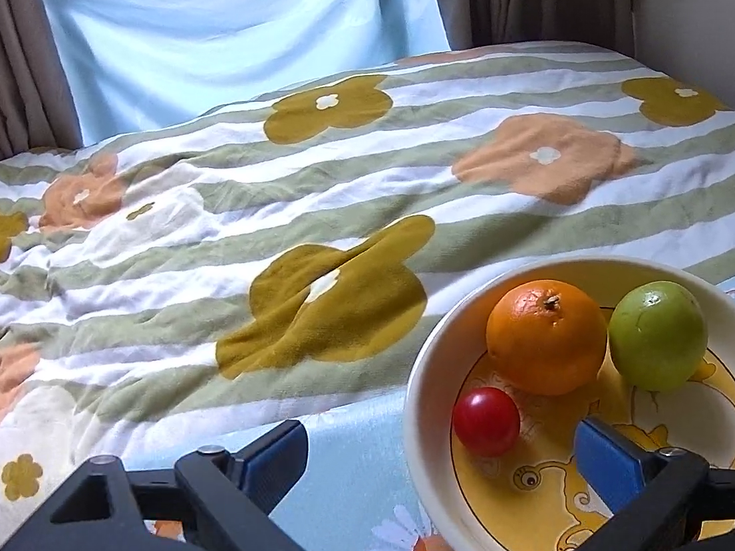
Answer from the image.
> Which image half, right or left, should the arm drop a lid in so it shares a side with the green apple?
Right.
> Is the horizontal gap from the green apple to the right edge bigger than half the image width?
No.
